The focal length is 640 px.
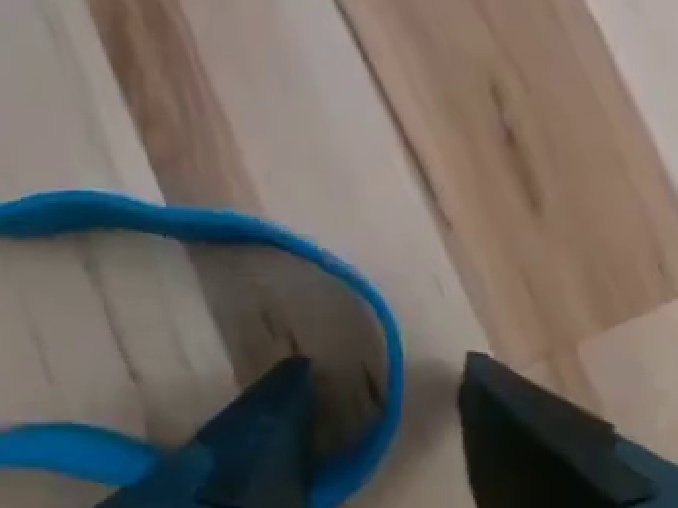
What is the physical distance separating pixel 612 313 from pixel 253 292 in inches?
2.55

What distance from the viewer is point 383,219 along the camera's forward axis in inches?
4.58

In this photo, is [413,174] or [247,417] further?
[413,174]

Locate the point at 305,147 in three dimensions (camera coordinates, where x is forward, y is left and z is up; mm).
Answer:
(118, 6, 20)

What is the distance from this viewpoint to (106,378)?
0.372ft

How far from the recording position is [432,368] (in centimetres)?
11.3

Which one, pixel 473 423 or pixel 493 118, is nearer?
pixel 473 423

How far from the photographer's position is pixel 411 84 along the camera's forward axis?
0.392 ft

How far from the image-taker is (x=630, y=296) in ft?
0.375

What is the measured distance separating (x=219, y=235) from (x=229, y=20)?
4.2 cm

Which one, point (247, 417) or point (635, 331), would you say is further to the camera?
point (635, 331)

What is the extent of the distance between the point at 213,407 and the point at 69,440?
2.5 centimetres

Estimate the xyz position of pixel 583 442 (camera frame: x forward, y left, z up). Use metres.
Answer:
(0.071, -0.028, -0.021)

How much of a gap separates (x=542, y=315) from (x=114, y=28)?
0.096 m

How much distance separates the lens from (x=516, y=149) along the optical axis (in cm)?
11.8

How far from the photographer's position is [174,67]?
0.395 ft

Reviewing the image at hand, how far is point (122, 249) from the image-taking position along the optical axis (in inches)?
4.57

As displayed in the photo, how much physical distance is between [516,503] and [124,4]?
0.362 ft

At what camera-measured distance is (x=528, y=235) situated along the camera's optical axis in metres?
0.116

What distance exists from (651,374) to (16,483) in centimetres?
11.5

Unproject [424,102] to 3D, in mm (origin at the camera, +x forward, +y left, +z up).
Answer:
(119, -16, 28)
